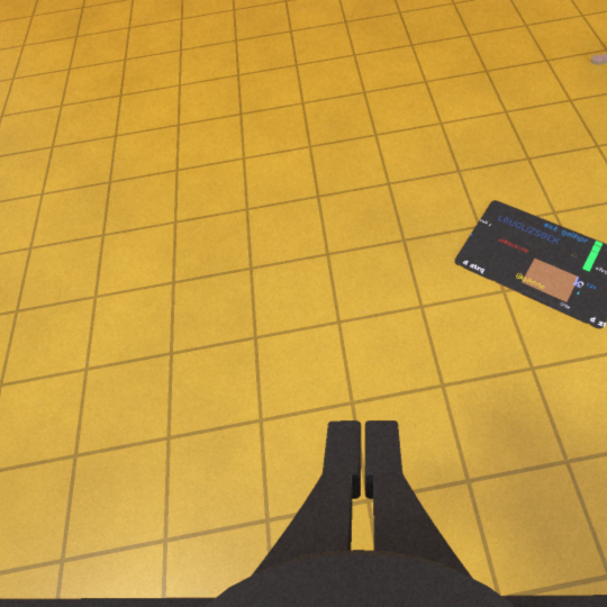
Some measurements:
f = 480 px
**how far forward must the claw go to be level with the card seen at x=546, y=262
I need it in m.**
0.144

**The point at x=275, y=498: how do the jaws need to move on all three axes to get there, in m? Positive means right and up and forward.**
[-0.040, -0.081, 0.052]

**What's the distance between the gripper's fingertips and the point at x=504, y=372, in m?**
0.124

